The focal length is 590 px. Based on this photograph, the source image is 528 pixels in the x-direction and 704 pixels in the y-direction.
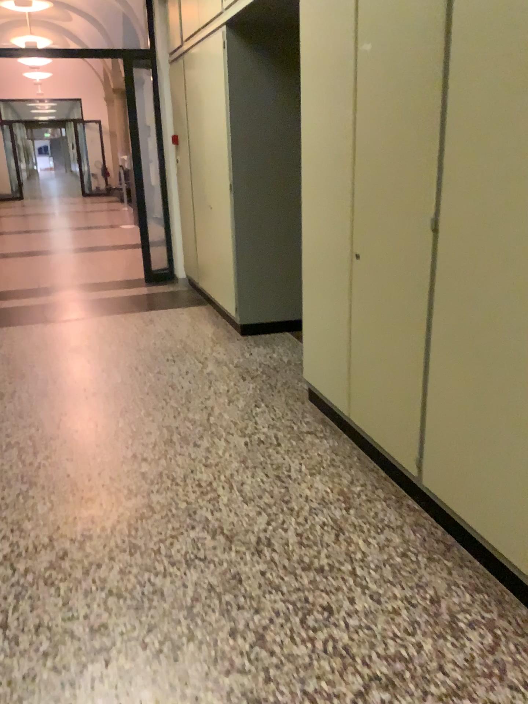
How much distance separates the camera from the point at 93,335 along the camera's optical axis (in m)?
4.68

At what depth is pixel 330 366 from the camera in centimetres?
304

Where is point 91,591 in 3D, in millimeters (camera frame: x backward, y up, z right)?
(-2021, -846, -589)

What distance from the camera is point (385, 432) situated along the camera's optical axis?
2.55 metres

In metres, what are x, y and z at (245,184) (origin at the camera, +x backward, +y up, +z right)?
(-4.30, 1.17, -0.13)

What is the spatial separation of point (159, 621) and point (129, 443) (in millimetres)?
1263

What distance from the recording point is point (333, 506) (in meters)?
2.45

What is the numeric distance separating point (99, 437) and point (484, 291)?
2119 mm

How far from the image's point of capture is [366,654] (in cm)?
173

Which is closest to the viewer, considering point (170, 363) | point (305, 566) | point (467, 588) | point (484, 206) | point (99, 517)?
point (484, 206)

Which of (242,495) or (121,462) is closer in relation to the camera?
(242,495)

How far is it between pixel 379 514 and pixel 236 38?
3.26 m

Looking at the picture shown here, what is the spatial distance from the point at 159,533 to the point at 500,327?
1478 millimetres

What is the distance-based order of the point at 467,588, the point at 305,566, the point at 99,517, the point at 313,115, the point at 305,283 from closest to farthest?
the point at 467,588 < the point at 305,566 < the point at 99,517 < the point at 313,115 < the point at 305,283

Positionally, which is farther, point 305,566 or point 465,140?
point 305,566

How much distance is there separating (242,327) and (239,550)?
8.47ft

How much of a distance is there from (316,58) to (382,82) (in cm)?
64

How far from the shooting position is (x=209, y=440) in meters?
3.04

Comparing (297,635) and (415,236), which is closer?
(297,635)

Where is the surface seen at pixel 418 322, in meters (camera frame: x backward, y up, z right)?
(-2.18, 0.08, 0.57)

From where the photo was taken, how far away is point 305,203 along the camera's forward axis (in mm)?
2967

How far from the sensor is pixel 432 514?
2.31 meters

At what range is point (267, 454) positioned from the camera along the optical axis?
2887 millimetres
